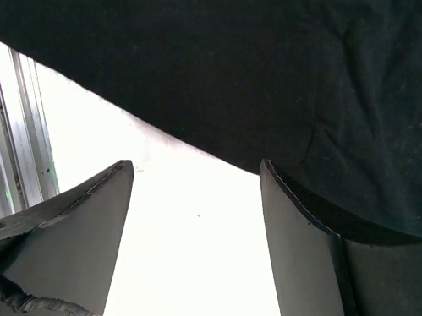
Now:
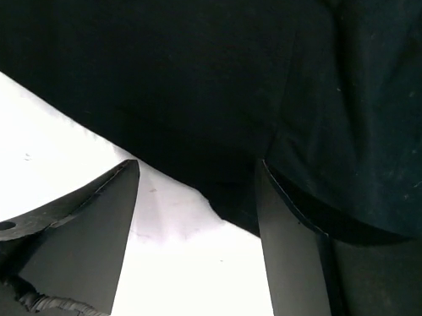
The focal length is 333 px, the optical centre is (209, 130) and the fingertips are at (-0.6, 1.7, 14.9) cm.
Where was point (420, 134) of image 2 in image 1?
[413, 114]
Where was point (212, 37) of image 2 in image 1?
[262, 66]
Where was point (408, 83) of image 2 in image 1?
[398, 79]
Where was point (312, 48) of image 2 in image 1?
[331, 65]
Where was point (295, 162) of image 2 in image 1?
[330, 145]
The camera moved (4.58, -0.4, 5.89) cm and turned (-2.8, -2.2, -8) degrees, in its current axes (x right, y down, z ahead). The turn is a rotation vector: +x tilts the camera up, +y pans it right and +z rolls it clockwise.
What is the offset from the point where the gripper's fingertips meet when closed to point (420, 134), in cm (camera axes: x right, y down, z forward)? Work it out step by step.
Match in image 1: (413, 114)
Lens distortion: small
Corrected for the turn = (413, 114) rotated by (2.8, 2.2, 8) degrees = (433, 127)
Shift in x = 433 - 420 = 13 px
Pixels from centre = 433 - 209 = 224 px
Depth = (focal length × move right - pixels from centre × move ahead) / shift = (333 × 4.58 - 224 × 5.89) / 13 = (1525.14 - 1319.36) / 13 = 205.78 / 13 = 15.8 cm
Right of the camera = (x - centre x) × depth / focal length = (420 - 209) × 15.8 / 333 = 10.0 cm
Down from the camera = (y - centre y) × depth / focal length = (134 - 130) × 15.8 / 333 = 0.2 cm
From the fingertips = (right, down, depth) - fingertips = (10.0, 0.2, 15.8) - (-0.6, 1.7, 14.9) = (10.6, -1.5, 0.9) cm
Between the fingers? no
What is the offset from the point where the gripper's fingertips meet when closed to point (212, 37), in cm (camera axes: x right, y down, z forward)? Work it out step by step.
Match in image 1: (262, 66)
Lens distortion: small
Corrected for the turn = (262, 66) rotated by (2.8, 2.2, 8) degrees = (285, 58)
Shift in x = 285 - 212 = 73 px
Pixels from centre = 285 - 209 = 76 px
Depth = (focal length × move right - pixels from centre × move ahead) / shift = (333 × 4.58 - 76 × 5.89) / 73 = (1525.14 - 447.64) / 73 = 1077.5 / 73 = 14.8 cm
Right of the camera = (x - centre x) × depth / focal length = (212 - 209) × 14.8 / 333 = 0.1 cm
Down from the camera = (y - centre y) × depth / focal length = (37 - 130) × 14.8 / 333 = -4.1 cm
From the fingertips = (right, down, depth) - fingertips = (0.1, -4.1, 14.8) - (-0.6, 1.7, 14.9) = (0.7, -5.8, -0.1) cm
Between the fingers? no
